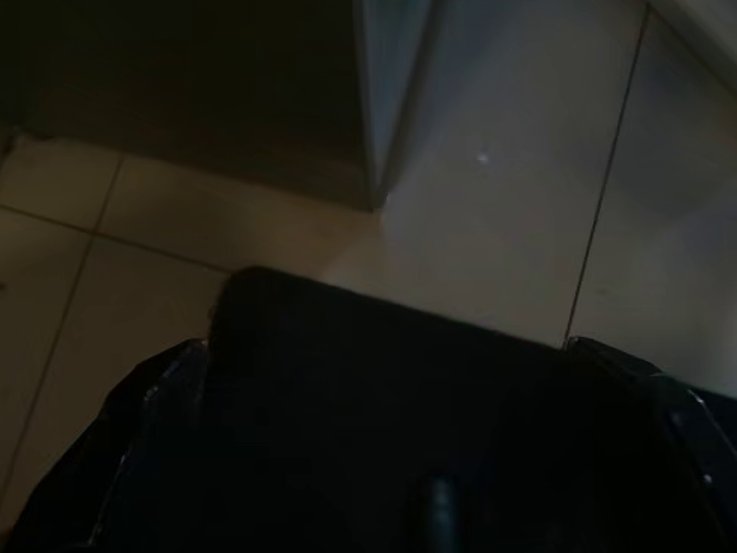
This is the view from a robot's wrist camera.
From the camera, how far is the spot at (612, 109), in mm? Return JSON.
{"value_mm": 768}

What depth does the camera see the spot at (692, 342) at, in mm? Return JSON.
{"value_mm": 702}

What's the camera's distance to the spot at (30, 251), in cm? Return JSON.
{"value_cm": 80}

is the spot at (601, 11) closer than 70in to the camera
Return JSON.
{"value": true}

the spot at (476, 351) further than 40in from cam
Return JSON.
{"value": false}

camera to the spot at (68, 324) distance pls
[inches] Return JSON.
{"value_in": 30}

